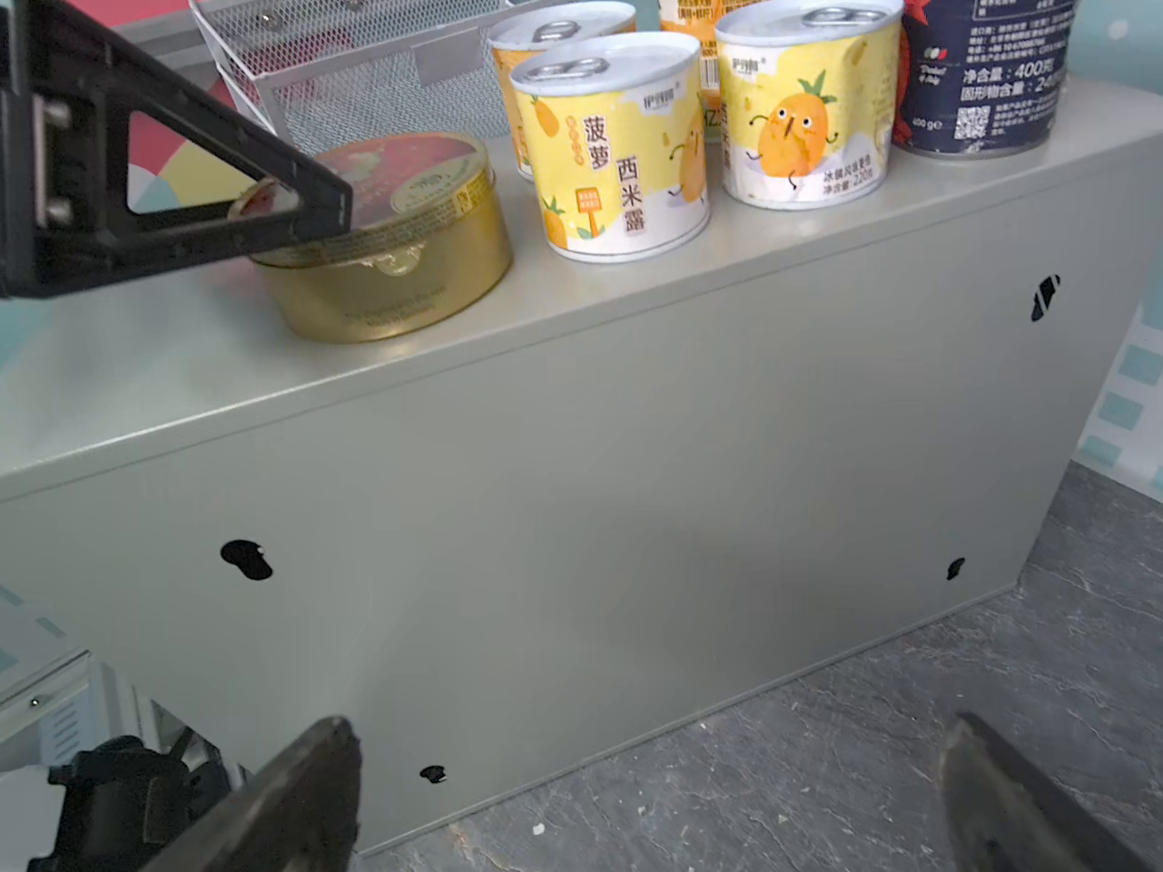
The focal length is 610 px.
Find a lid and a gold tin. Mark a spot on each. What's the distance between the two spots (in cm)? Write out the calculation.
Lid: at (575, 74), depth ≈ 23.2 cm
Gold tin: at (375, 282), depth ≈ 21.6 cm
Gap across the image ≈ 10.3 cm
Depth gap = 23.2 - 21.6 = 1.6 cm
Distance = sqrt(gap across the image^2 + depth gap^2) = sqrt(10.3^2 + 1.6^2) = 10.4 cm
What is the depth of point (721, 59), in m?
0.250
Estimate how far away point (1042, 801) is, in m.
0.074
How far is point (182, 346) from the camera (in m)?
0.242
